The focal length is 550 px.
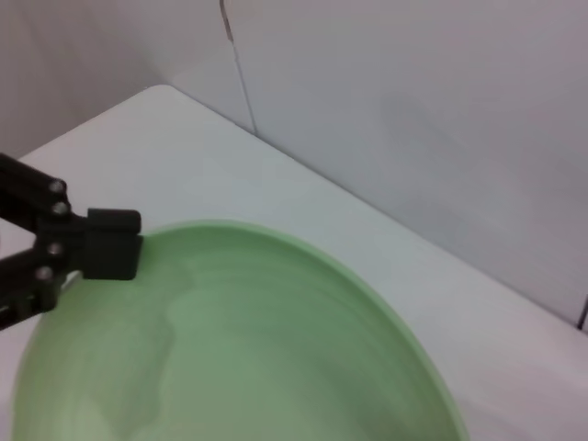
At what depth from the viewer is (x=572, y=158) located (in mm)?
328

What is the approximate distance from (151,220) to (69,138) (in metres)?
0.23

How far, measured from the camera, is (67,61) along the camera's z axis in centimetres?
91.0

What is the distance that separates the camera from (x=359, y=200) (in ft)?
1.81

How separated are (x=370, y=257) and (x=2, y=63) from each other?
2.259 ft

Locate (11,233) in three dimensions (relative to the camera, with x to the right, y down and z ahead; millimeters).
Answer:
(-306, 13, 596)

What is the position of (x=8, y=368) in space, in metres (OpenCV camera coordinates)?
(-0.248, 0.125, 0.478)

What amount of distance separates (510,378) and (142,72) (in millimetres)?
639

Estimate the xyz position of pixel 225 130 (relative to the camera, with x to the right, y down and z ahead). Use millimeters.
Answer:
(-91, -112, 678)

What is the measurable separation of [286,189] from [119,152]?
0.23 metres

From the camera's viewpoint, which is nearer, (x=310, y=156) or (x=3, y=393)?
(x=3, y=393)

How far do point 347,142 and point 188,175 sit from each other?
0.21 metres

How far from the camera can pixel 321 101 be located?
1.641 feet

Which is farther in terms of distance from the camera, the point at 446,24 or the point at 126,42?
the point at 126,42

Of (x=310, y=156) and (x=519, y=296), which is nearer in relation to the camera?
(x=519, y=296)

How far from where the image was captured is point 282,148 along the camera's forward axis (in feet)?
2.03

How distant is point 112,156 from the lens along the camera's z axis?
2.225 feet

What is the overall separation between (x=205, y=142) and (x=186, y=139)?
2.8 centimetres

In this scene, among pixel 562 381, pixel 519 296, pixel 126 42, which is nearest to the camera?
pixel 562 381

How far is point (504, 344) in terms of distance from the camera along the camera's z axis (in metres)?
0.42

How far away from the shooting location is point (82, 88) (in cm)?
94.8

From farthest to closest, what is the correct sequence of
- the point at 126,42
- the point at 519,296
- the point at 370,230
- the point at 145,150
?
the point at 126,42 → the point at 145,150 → the point at 370,230 → the point at 519,296

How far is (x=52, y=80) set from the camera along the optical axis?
36.58 inches
